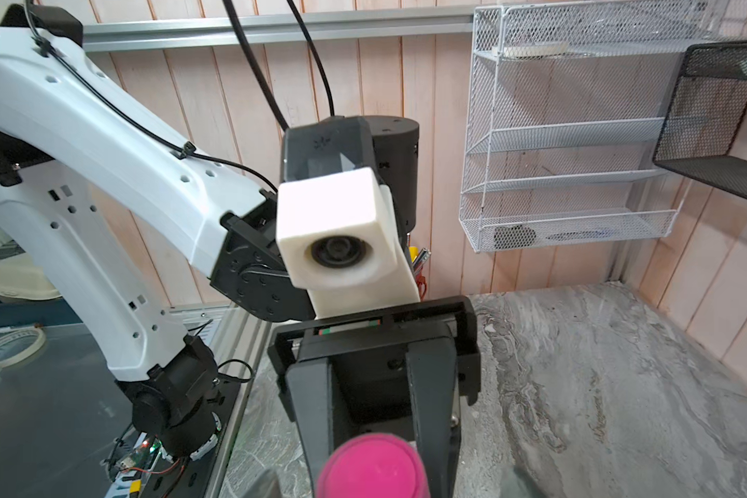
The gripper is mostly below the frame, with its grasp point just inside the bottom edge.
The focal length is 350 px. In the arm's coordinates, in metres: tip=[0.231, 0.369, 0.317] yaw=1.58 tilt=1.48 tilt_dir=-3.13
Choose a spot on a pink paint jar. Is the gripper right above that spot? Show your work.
Pink paint jar: at (372, 491)
Where the gripper would land: (397, 488)
Offset right in the image ~ -0.006 m
Offset up in the image ~ -0.003 m
Image right, in the arm's axes = (cos(yaw), sin(yaw)) = (cos(1.58), sin(1.58)) = (-0.009, 1.000)
Image up, in the arm's axes = (-sin(yaw), cos(yaw)) = (-1.000, -0.009)
Move = offset right * image right + offset up * image up = -0.006 * (-0.009, 1.000) + (-0.003) * (-1.000, -0.009) = (0.003, -0.006) m
Target = tip + move = (0.231, 0.369) + (0.003, -0.006) = (0.234, 0.363) m
Distance to move = sqrt(0.003**2 + (-0.006)**2) = 0.007 m
Lined up (within 0.02 m)? 0.007 < 0.02, so yes
